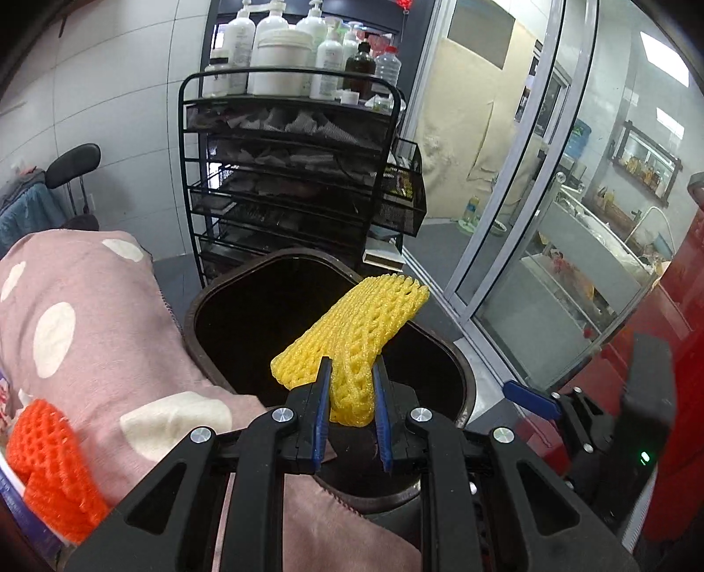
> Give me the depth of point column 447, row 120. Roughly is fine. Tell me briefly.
From where the picture was taken, point column 447, row 120 is about 1.26 m away.
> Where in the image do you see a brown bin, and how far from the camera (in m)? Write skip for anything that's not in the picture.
column 458, row 374, 0.27 m
